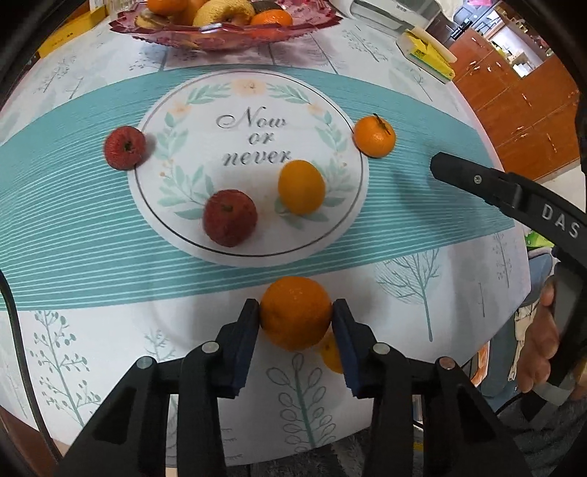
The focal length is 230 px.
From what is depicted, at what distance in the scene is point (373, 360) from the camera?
0.070 m

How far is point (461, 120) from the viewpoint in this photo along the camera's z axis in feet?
1.010

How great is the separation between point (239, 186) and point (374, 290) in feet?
0.407

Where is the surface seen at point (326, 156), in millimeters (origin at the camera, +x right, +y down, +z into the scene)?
(29, -77, 176)

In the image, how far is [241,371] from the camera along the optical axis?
7.4 centimetres

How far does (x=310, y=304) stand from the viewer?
0.107 m

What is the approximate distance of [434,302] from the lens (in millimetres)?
177

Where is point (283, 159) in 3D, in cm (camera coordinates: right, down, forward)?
(-0.7, -6.9, 16.4)

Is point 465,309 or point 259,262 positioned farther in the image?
point 465,309

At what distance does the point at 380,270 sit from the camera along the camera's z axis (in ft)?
0.546

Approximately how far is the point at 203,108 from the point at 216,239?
0.406 ft

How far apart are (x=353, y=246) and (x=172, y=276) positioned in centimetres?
12.8

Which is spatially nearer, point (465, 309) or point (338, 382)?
point (338, 382)

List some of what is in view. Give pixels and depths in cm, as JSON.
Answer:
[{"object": "orange", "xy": [295, 312], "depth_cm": 10.5}, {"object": "round mat", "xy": [250, 110], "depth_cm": 16.7}]

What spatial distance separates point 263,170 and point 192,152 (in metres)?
0.056

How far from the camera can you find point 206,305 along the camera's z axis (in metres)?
0.127

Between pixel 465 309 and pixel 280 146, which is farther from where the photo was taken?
pixel 465 309

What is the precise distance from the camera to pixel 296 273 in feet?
0.485
